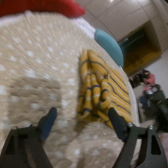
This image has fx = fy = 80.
Compute the depth of the point at column 140, row 41 in camera coordinates. In meters, please.
Answer:
2.326
Looking at this photo, what's the depth of the point at column 110, row 73 in meters?
Answer:
0.224
Distance, the small yellow garment at column 96, row 84 to the point at column 33, row 114 in meters?
Answer:
0.121
